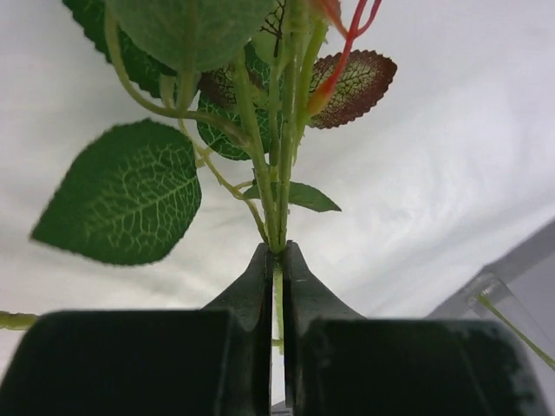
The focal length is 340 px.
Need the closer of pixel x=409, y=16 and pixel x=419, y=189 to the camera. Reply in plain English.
Pixel x=409, y=16 is closer to the camera.

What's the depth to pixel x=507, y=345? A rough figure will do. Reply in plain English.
Somewhere near 3 cm.

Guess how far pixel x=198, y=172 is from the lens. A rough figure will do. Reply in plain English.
About 14 cm.

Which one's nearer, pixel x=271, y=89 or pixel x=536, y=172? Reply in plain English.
Pixel x=271, y=89, I think.

